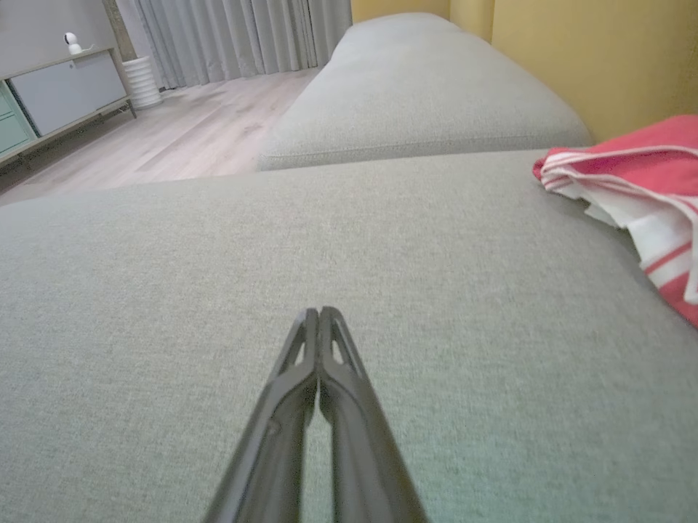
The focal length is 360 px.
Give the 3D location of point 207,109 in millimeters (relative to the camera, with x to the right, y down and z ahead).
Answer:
(-1035, -1113, 2609)

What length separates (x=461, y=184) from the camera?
13.37 inches

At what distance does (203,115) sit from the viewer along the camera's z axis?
2436mm

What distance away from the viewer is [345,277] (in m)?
0.242

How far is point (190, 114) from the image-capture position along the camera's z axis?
253.4 centimetres

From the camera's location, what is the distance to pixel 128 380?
194 millimetres

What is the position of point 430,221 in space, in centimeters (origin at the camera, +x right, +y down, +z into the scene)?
(6.2, -3.1, 28.9)

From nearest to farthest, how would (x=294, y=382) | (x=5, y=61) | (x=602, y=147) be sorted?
(x=294, y=382) → (x=602, y=147) → (x=5, y=61)

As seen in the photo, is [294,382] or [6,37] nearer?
[294,382]

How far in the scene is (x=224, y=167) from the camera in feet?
5.166

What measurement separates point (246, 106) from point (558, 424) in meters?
2.703

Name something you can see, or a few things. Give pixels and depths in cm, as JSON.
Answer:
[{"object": "garment", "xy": [686, 196], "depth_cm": 21.7}]

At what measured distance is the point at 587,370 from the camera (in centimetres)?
17.8

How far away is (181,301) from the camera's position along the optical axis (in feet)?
0.790

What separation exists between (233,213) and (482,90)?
53.4 cm

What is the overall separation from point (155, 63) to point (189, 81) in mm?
359

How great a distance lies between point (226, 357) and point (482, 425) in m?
0.138

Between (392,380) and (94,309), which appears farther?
(94,309)
